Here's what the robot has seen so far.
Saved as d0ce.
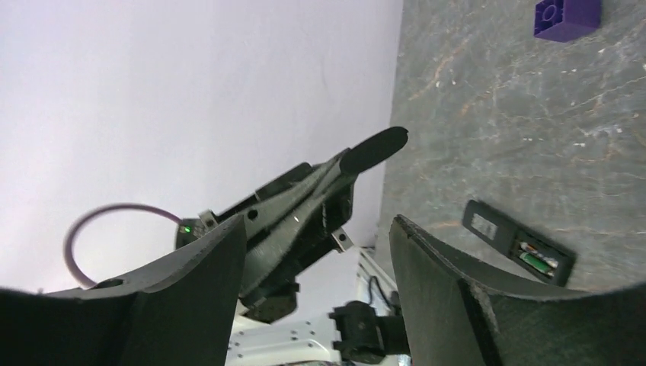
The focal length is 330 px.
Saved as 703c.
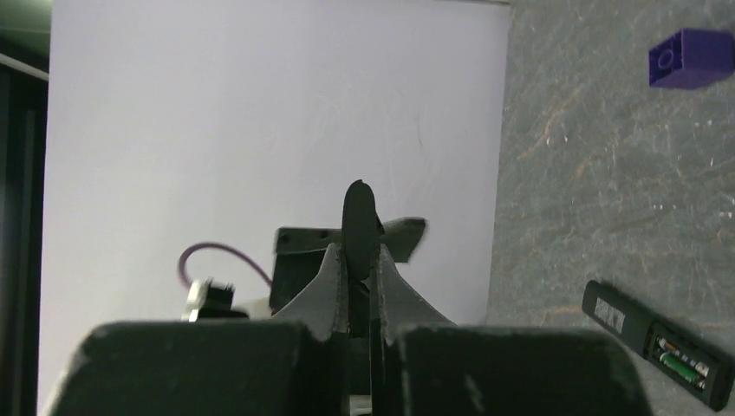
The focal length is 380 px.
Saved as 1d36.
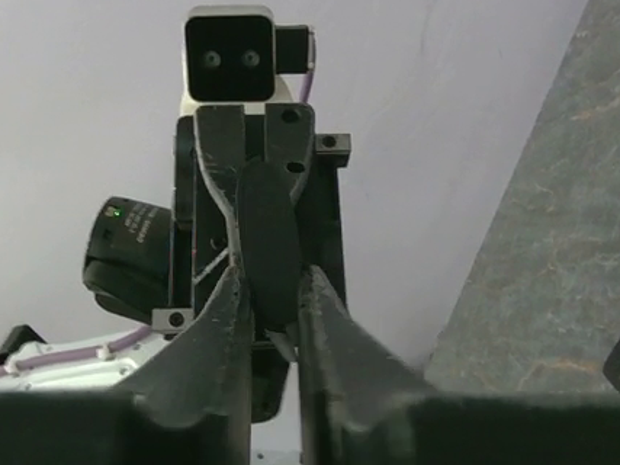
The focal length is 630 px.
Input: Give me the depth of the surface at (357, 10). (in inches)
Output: The camera is 30.2 in from the surface at (357, 10).
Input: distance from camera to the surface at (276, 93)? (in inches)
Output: The depth is 11.9 in.
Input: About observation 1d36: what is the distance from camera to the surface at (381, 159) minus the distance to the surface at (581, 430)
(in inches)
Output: Around 30.3 in, I think.
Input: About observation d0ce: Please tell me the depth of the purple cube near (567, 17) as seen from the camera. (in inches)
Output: The purple cube near (567, 17) sits about 11.3 in away.
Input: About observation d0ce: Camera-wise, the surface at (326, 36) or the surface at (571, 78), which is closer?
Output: The surface at (571, 78) is closer to the camera.
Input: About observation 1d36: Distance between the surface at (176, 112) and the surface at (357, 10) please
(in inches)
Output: It's about 10.1 in.
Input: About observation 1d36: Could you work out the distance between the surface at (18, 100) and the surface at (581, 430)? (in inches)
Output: Roughly 32.8 in.
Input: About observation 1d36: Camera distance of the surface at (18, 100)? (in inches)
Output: It's 29.8 in away.
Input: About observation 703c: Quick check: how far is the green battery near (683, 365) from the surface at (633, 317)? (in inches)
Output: I'd say 2.1 in.
